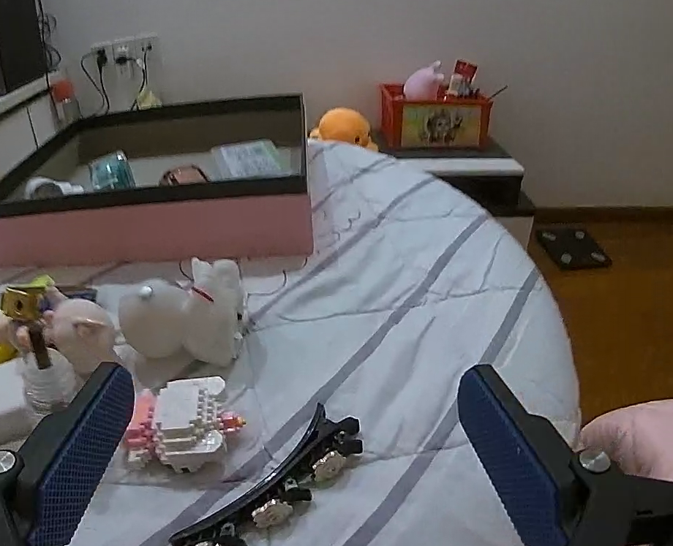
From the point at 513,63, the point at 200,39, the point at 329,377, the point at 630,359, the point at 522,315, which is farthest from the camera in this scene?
the point at 513,63

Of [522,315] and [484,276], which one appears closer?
[522,315]

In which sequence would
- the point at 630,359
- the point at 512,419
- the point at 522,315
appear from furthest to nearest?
the point at 630,359 > the point at 522,315 > the point at 512,419

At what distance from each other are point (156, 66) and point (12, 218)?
1238mm

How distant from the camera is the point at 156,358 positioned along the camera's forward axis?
22.7cm

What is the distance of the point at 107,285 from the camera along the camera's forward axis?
11.05 inches

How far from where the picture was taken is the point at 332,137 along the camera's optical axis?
1199 millimetres

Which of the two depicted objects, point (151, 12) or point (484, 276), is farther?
point (151, 12)

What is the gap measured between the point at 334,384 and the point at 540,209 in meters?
1.731

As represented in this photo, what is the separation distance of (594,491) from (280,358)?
7.11 inches

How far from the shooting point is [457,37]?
4.307 feet

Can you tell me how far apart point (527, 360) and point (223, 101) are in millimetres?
403

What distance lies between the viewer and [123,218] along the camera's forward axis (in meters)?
0.285

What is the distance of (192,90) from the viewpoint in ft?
4.420

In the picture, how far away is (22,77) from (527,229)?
1.633 meters

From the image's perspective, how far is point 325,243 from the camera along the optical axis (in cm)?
31.7

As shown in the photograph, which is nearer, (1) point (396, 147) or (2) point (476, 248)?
(2) point (476, 248)

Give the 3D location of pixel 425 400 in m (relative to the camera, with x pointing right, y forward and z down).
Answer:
(0.042, 0.203, 0.059)

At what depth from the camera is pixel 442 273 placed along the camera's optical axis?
0.285m

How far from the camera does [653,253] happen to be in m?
1.558

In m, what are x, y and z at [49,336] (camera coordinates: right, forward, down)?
(-0.144, 0.193, 0.034)

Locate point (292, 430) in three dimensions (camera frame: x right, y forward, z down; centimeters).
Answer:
(-1.9, 19.2, 7.0)

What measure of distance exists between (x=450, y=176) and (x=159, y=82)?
38.49 inches
